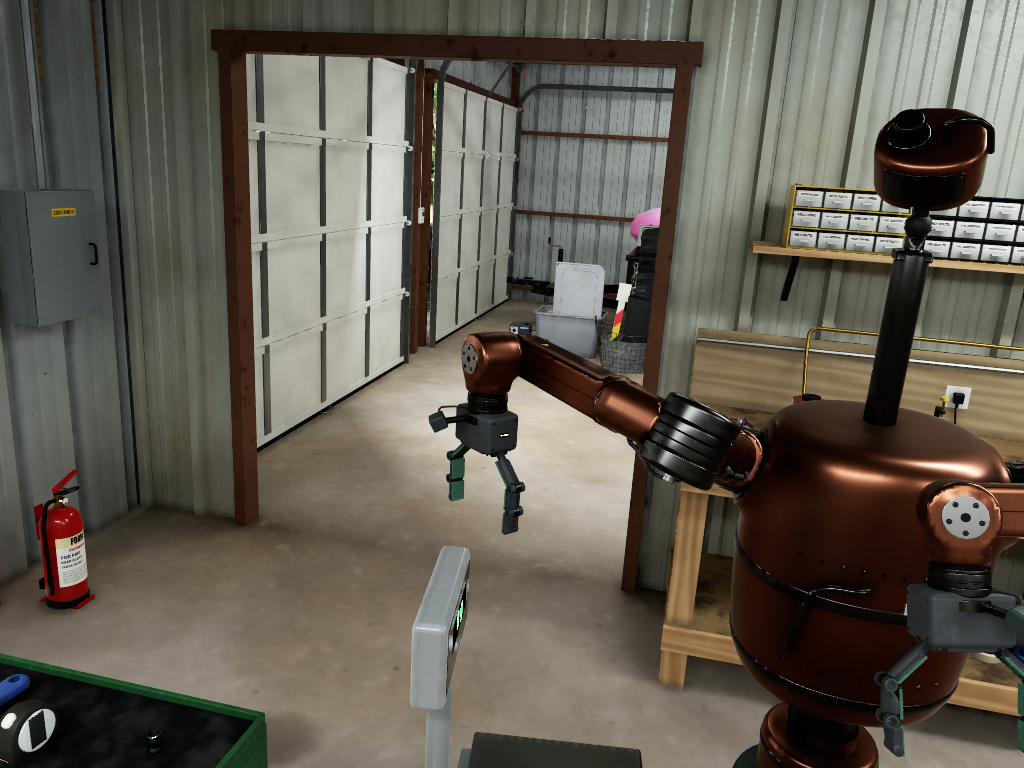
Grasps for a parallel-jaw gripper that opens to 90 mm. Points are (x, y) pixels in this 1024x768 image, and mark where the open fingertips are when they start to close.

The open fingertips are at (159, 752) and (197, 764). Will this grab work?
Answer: No

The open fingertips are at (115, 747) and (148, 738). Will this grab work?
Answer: No

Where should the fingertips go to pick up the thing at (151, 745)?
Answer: [[138, 751], [170, 743]]

